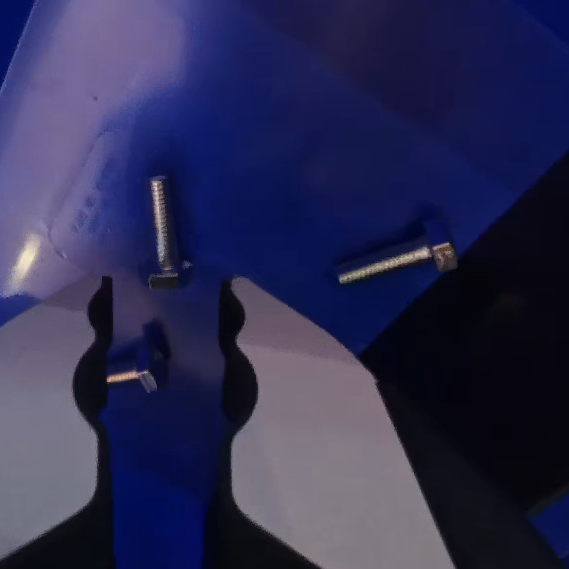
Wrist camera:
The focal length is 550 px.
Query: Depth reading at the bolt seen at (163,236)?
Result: About 5.7 inches from the camera.
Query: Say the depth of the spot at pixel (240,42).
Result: Roughly 5.3 inches from the viewpoint.
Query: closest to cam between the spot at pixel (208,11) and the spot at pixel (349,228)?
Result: Going with the spot at pixel (208,11).
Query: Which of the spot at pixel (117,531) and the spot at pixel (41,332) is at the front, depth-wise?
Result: The spot at pixel (41,332) is nearer.
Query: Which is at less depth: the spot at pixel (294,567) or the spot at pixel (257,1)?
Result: That would be the spot at pixel (294,567).
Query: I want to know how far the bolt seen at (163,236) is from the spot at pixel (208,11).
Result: roughly 2.1 inches
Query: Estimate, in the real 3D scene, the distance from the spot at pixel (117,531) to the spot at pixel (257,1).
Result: Straight line: 6.5 inches.
